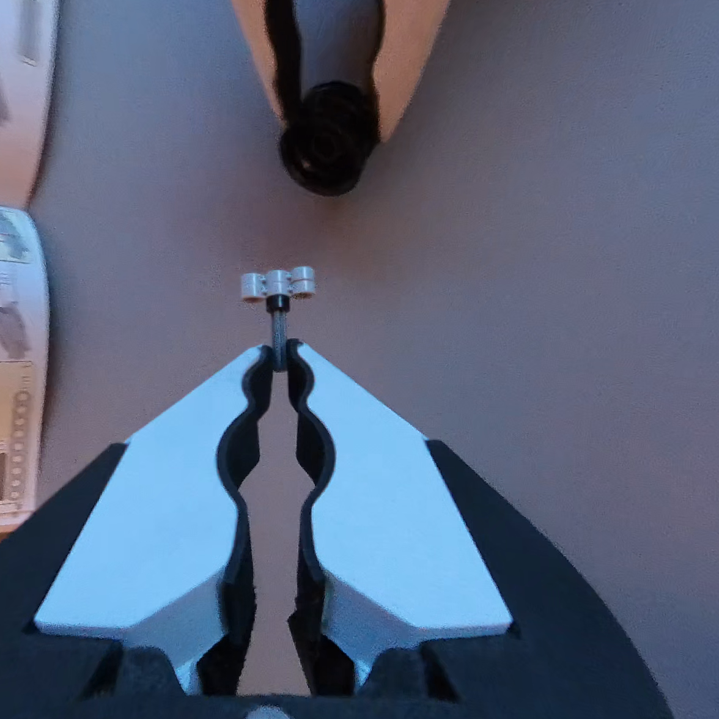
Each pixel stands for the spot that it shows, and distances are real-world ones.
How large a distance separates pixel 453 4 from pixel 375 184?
0.063 m

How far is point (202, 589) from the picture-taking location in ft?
0.209

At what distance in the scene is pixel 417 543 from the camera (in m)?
0.075

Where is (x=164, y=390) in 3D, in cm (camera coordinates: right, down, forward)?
(-9.9, 1.7, 23.1)

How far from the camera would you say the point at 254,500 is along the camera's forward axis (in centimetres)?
22.7

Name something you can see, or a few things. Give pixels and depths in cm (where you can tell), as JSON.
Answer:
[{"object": "thin grey axle", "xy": [279, 335]}, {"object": "tabletop", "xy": [586, 251], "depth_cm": 19.0}, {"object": "pale connector", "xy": [278, 284], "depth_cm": 15.0}]

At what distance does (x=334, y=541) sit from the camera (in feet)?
0.243

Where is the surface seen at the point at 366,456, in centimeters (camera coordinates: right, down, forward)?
(0.0, 1.9, 9.2)

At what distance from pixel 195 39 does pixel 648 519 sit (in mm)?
261

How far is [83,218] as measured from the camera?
0.758 ft

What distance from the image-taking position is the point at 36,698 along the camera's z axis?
0.160ft

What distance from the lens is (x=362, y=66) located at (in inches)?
7.83

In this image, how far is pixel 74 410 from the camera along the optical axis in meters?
0.243

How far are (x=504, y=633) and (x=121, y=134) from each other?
0.247 metres
